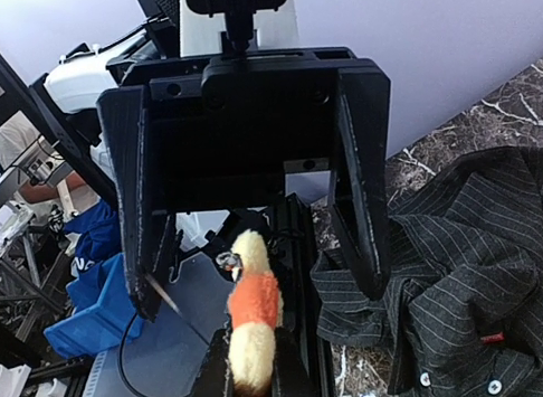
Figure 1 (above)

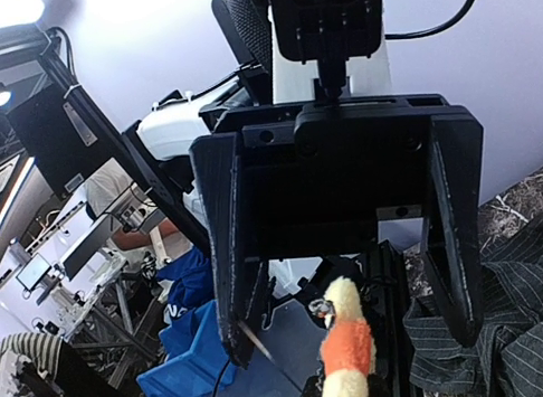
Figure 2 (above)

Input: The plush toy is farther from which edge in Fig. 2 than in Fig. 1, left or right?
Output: left
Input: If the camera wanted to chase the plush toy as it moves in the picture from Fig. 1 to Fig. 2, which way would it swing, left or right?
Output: right
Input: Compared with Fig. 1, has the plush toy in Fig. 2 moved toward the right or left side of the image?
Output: right
